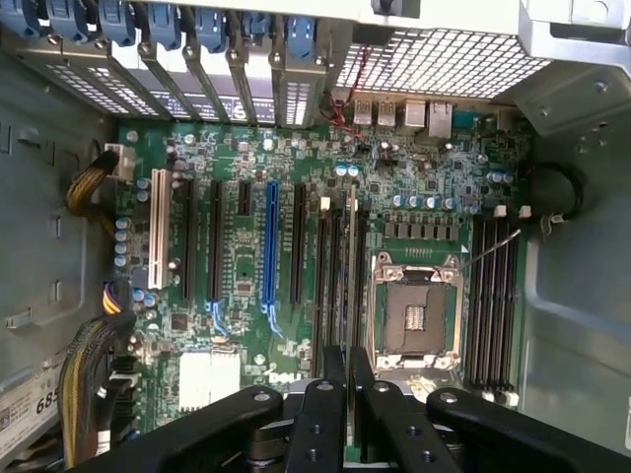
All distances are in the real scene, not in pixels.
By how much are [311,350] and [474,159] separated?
0.199m

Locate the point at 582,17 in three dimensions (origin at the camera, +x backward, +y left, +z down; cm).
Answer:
(-17.1, -11.9, -9.9)

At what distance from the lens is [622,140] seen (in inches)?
8.81

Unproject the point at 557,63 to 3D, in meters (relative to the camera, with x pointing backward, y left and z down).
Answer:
(-0.203, -0.128, -0.094)

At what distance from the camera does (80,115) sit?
24.6 centimetres

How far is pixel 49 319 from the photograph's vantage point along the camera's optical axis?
0.224 m

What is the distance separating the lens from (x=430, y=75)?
231 millimetres

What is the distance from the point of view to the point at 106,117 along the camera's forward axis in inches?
10.88

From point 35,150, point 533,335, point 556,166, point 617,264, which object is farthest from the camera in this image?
point 533,335

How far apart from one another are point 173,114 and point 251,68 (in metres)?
0.106

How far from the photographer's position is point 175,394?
0.295 m

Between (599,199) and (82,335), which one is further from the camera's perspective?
(599,199)

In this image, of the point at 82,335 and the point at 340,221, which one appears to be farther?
the point at 340,221

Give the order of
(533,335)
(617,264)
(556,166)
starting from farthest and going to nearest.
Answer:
(533,335), (556,166), (617,264)

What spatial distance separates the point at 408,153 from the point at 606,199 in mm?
133

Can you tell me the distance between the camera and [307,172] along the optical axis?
297mm

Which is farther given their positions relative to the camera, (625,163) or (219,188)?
(219,188)

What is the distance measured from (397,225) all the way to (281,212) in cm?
9.0

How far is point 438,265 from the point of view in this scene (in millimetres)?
307

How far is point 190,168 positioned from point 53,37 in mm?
124

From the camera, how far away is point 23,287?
0.653 feet

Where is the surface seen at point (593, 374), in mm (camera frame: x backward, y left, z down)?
(-244, -177, 85)

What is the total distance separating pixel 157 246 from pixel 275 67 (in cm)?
15.7
